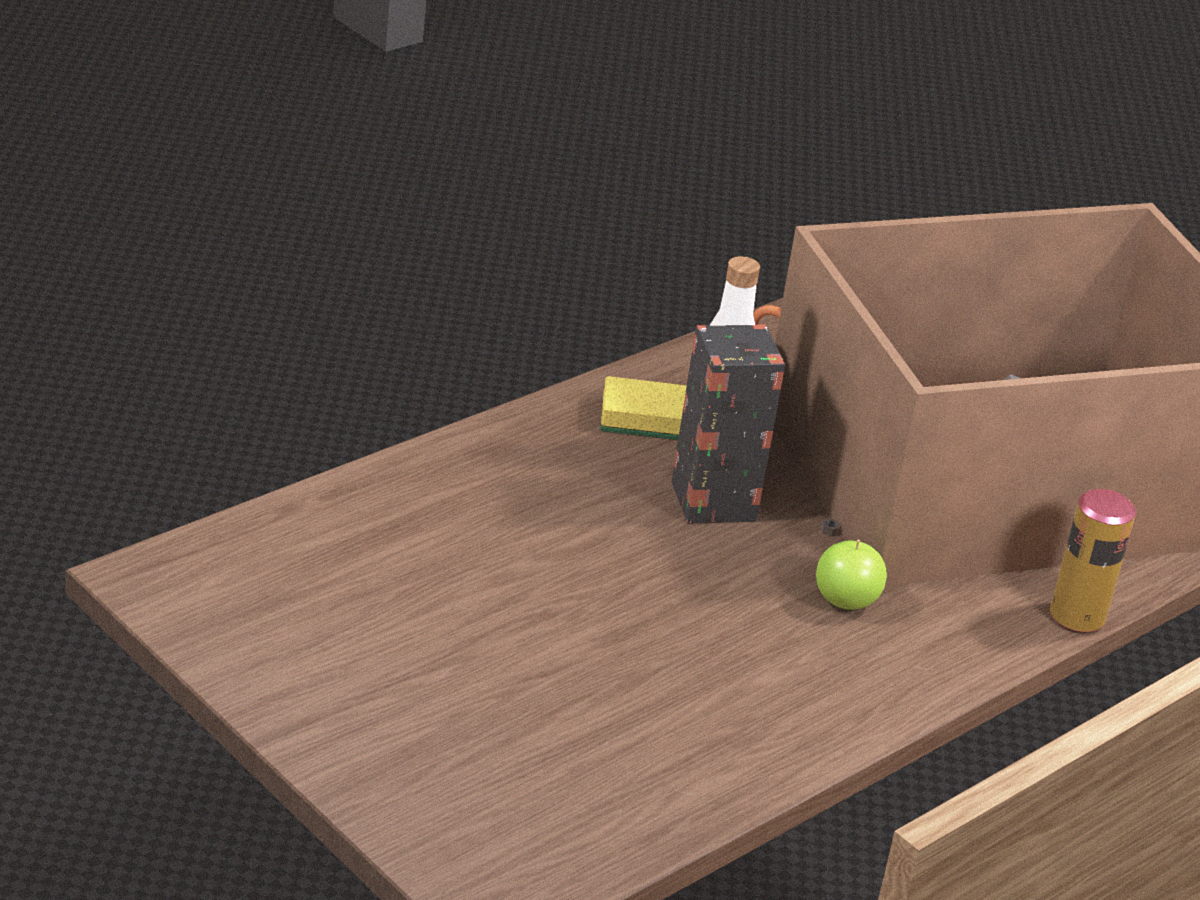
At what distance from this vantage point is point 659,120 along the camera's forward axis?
513.0 centimetres

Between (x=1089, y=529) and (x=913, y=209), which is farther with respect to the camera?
(x=913, y=209)

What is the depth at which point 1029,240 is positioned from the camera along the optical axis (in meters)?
2.666

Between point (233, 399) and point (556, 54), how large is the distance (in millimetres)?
1448

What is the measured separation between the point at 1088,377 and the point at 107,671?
1677 mm

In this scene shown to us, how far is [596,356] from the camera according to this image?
4.394 meters

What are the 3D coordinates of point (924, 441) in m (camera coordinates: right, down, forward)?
(0.296, -0.008, 2.382)

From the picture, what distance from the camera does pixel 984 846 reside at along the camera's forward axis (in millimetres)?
1613

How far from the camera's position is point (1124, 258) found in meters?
2.720

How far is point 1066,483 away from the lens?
8.103 feet

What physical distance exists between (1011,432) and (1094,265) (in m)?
0.375

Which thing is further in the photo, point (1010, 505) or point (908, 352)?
point (908, 352)

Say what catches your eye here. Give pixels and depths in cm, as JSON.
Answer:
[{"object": "box", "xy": [727, 423], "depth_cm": 245.9}, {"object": "sponge", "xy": [642, 408], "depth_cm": 262.5}]

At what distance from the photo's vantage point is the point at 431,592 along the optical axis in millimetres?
2387

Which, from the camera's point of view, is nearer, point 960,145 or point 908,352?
point 908,352

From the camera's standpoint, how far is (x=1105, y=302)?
108.16 inches

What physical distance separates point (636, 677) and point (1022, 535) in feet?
1.397

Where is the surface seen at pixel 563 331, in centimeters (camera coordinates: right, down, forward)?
(-6.2, -20.2, 444.7)
